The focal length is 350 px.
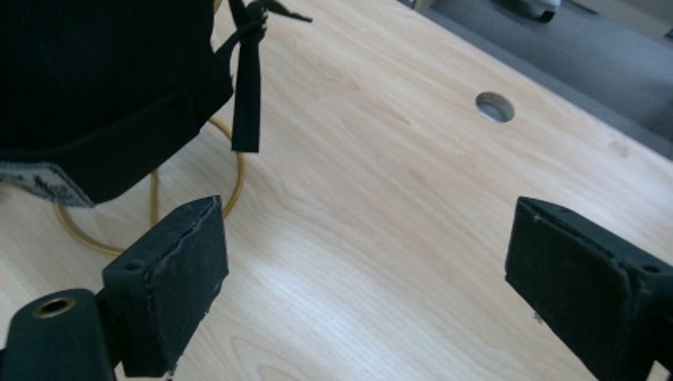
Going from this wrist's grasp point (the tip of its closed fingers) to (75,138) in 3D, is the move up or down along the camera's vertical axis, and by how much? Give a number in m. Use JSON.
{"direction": "up", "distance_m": 0.027}

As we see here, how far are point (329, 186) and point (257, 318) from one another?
0.434ft

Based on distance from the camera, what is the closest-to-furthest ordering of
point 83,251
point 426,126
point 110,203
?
point 83,251 < point 110,203 < point 426,126

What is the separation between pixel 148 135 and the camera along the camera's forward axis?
6.07 inches

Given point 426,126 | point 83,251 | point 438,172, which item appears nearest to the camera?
point 83,251

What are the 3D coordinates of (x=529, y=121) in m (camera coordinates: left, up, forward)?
(-0.233, 0.083, 0.414)

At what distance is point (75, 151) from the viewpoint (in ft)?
0.433

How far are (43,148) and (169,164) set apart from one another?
19.4 cm

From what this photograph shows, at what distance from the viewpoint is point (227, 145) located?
33.6 cm

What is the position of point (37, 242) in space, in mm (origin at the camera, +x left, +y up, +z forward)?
(233, -41, 267)

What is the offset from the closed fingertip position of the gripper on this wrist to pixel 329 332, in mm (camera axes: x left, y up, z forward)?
(14, -104, 154)

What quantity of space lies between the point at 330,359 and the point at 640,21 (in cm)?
212.7

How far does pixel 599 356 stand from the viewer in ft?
0.217

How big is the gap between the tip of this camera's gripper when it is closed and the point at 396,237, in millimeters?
210

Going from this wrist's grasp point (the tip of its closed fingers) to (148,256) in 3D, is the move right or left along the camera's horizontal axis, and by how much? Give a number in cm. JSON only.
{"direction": "left", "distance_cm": 4.4}

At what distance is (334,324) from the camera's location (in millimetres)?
270

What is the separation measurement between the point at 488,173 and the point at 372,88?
0.532ft

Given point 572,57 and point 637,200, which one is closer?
point 637,200

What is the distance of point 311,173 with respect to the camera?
334mm

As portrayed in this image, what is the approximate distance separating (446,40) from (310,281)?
383mm

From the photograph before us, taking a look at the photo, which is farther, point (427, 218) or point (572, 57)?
point (572, 57)

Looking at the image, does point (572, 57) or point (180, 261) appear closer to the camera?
point (180, 261)

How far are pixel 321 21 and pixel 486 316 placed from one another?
0.398 meters

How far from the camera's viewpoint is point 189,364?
0.242 meters

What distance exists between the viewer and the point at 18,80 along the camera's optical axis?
11.7 cm

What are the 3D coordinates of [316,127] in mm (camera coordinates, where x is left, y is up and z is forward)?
(20, 66, 363)

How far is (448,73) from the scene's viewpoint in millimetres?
439
